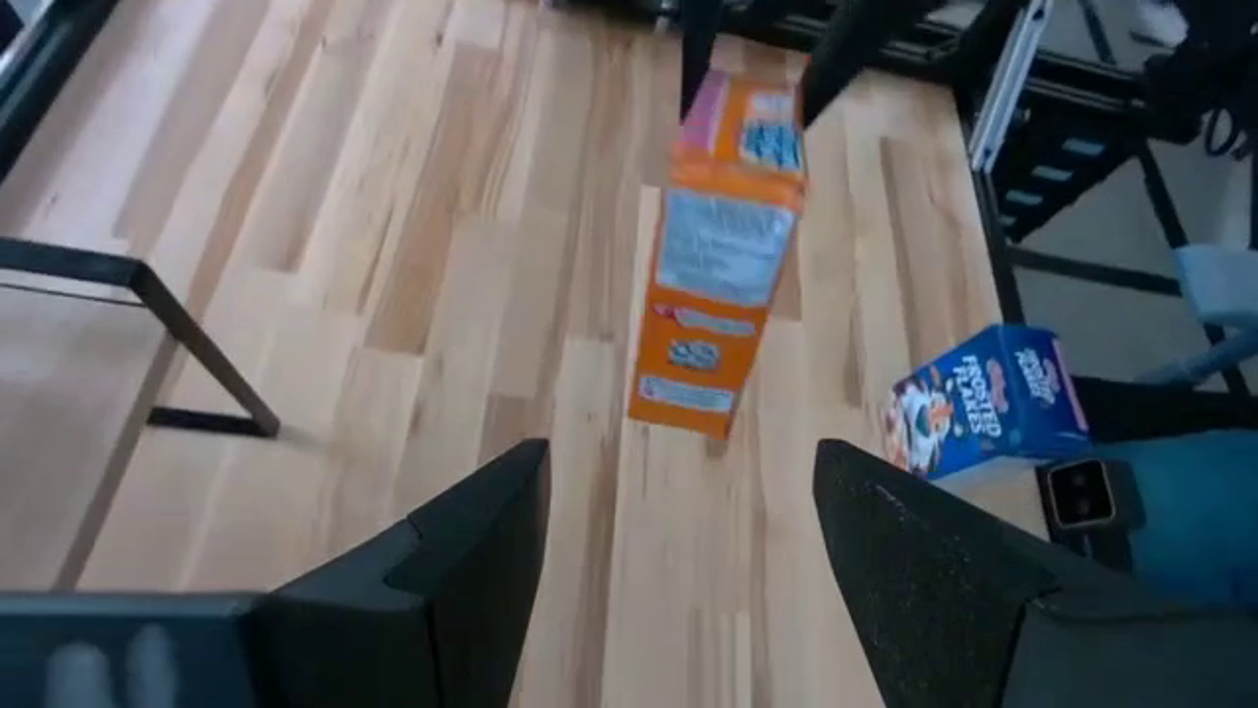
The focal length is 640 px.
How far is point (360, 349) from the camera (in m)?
0.404
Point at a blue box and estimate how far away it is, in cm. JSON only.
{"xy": [979, 413], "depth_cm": 37.0}
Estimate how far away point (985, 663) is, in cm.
6.4
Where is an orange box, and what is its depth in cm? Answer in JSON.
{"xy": [732, 209], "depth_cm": 17.9}
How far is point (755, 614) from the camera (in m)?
0.389
